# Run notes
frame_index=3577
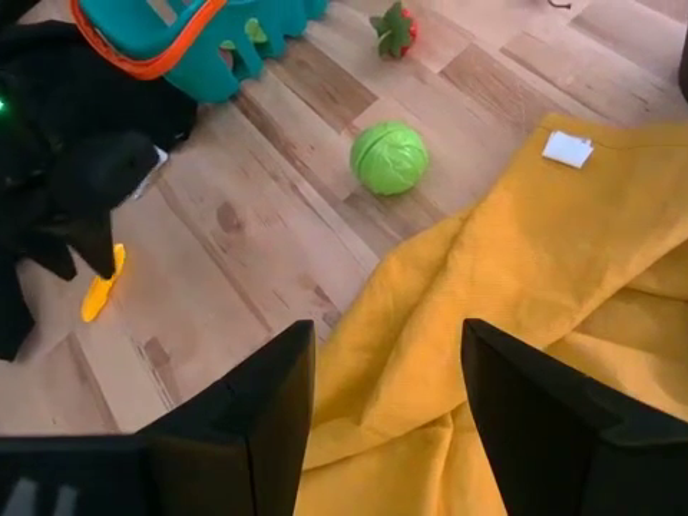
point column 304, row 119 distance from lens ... 384 mm.
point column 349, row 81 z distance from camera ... 385 mm.
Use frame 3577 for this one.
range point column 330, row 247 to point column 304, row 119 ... 119 mm.
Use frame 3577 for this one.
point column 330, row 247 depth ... 335 mm.
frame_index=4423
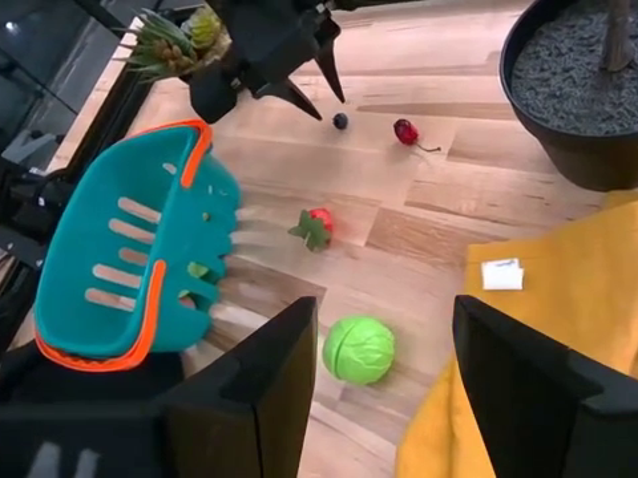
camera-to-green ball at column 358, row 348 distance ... 296 mm.
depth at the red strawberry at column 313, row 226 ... 372 mm.
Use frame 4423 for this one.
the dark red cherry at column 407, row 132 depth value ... 377 mm.
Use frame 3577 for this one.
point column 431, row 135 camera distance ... 344 mm.
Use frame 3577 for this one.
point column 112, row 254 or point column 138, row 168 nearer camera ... Point column 138, row 168.
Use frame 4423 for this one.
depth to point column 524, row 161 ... 325 mm.
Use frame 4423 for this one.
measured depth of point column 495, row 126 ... 349 mm.
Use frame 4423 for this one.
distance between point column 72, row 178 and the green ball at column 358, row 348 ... 579 mm.
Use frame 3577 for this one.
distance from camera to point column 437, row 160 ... 335 mm.
